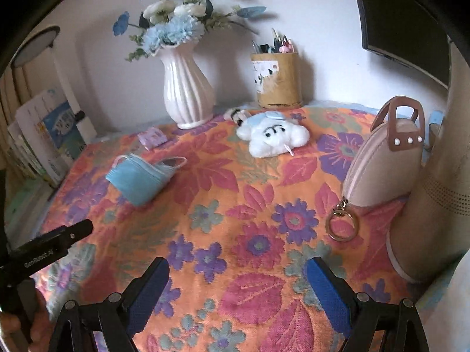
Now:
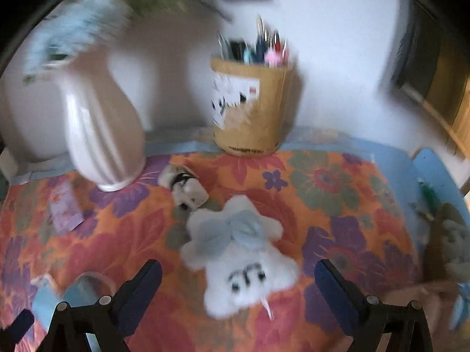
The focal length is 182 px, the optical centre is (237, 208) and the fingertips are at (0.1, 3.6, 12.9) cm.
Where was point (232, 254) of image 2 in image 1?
[266, 121]
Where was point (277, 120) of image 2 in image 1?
[294, 84]
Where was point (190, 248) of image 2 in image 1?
[242, 126]
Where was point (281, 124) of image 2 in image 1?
[300, 91]
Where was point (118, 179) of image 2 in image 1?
[196, 119]
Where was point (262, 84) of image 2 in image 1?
[279, 62]
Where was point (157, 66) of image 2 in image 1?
[218, 63]
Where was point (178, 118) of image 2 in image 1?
[233, 96]
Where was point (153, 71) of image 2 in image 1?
[215, 67]
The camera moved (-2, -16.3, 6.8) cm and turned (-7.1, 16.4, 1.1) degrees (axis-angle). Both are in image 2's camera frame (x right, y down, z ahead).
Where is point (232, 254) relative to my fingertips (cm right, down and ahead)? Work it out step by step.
Same point in image 1: (266, 121)
Lens distortion: too large to triangulate
Depth ≈ 12.3 cm
Right of the camera = (x - centre x) * depth / focal length = (232 - 237) * 12.3 / 182 = -0.3 cm
Down from the camera = (y - centre y) * depth / focal length = (254 - 208) * 12.3 / 182 = 3.1 cm
From the fingertips = (right, down, depth) - fingertips = (-0.3, 3.1, 12.3) - (0.1, 3.6, 12.9) = (-0.4, -0.5, -0.6) cm
Would the fingertips close on that exact spot? yes
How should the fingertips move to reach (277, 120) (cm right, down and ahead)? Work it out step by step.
Same point in image 1: (294, 84)
Lens distortion: too large to triangulate
Depth ≈ 18.9 cm
Right of the camera ≈ 4.7 cm
Down from the camera ≈ -10.2 cm
From the fingertips = (right, down, depth) - fingertips = (4.7, -10.2, 18.9) - (0.1, 3.6, 12.9) = (4.6, -13.8, 6.0) cm
Would the fingertips close on that exact spot? no
